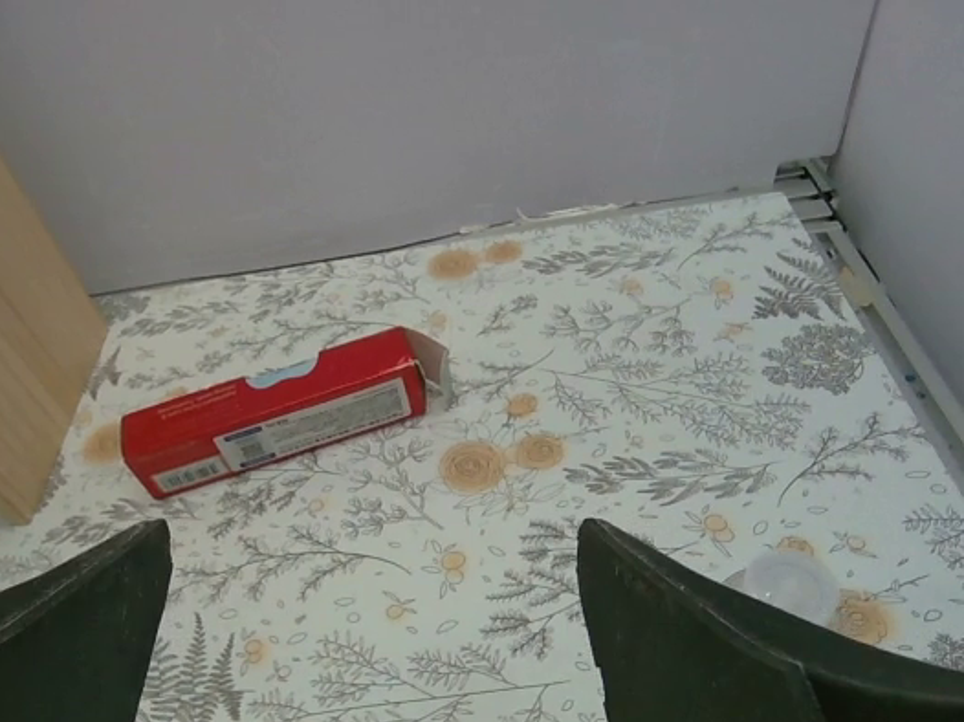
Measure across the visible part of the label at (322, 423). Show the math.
Actual size ≈ 12.0 cm
Opposite edges: (223, 456), (406, 396)
Size in the image = √((406 − 223)² + (456 − 396)²) = 193 px
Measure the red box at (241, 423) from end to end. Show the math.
Actual size ≈ 20.3 cm
Opposite edges: (127, 461), (446, 358)
Size in the image = √((446 − 127)² + (461 − 358)²) = 335 px
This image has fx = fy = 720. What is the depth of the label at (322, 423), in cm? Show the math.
Distance = focal length × actual size ÷ size in the image = 720 × 12.0 ÷ 193 = 44.8 cm
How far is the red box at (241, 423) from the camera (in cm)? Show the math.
Distance = focal length × actual size ÷ size in the image = 720 × 20.3 ÷ 335 = 43.6 cm
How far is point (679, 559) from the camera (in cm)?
36.6
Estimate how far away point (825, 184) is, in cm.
55.6
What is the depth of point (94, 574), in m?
0.111
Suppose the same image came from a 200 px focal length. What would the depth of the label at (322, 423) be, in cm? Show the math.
Distance = focal length × actual size ÷ size in the image = 200 × 12.0 ÷ 193 = 12.4 cm
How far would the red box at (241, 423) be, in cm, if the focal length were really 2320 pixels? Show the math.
Distance = focal length × actual size ÷ size in the image = 2320 × 20.3 ÷ 335 = 140.6 cm
